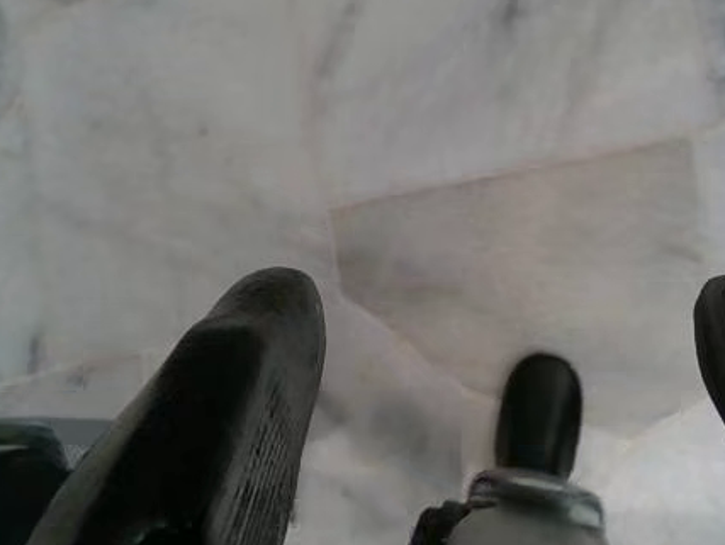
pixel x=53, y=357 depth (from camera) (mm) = 772
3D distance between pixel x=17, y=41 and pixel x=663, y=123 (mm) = 738
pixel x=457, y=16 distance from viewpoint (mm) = 657
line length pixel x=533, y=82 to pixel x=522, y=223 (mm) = 137
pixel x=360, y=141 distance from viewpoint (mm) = 680
